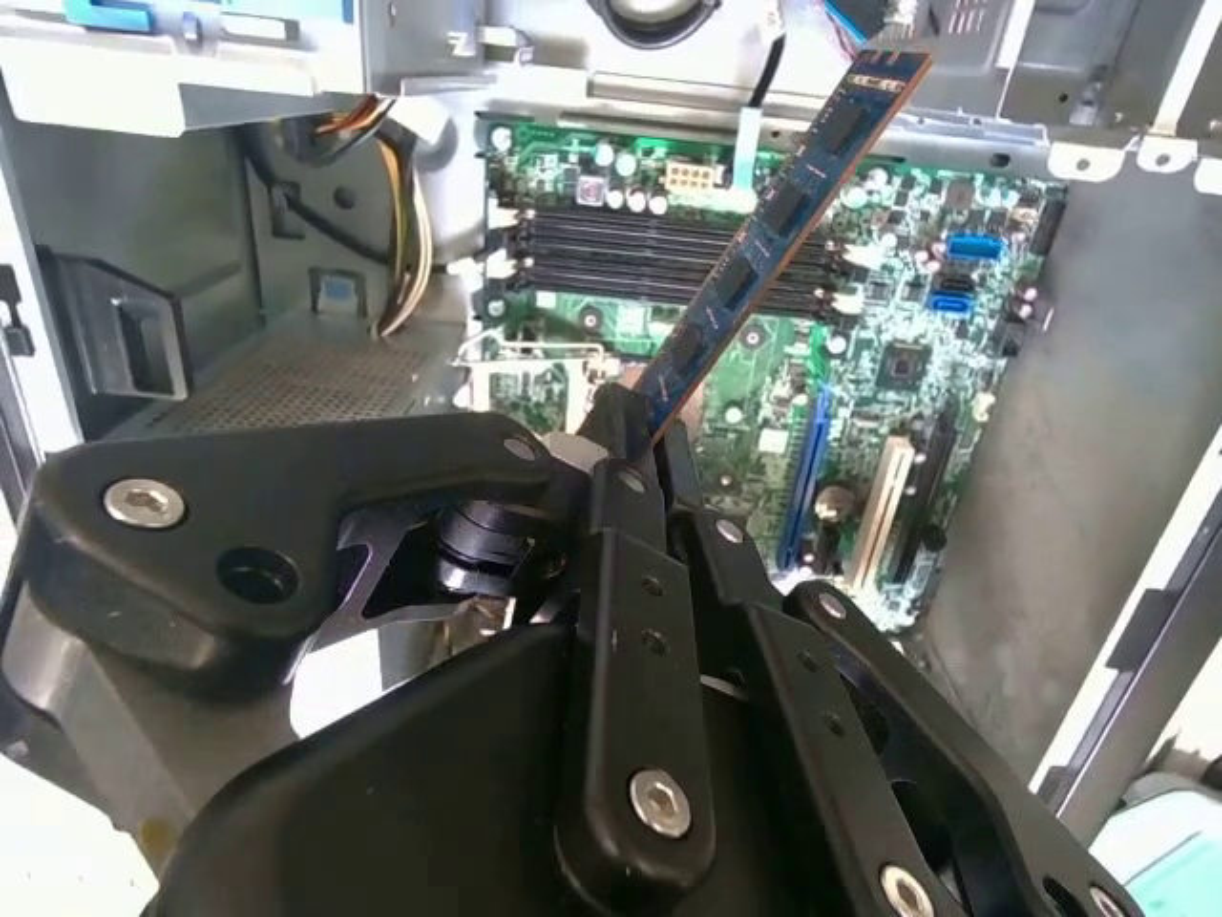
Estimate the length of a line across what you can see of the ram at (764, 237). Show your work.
Physical span ≈ 7.8 cm
Edges: (648, 398), (900, 52)
Span in pixels = √((900 − 648)² + (398 − 52)²) = 428 px
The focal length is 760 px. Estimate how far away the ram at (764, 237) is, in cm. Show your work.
Distance = focal length × physical span ÷ span in pixels = 760 × 7.8 ÷ 428 = 13.9 cm
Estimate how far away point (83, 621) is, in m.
0.065
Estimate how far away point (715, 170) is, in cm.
30.6
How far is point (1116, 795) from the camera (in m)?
0.256
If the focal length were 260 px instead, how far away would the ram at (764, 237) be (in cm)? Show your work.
Distance = focal length × physical span ÷ span in pixels = 260 × 7.8 ÷ 428 = 4.7 cm
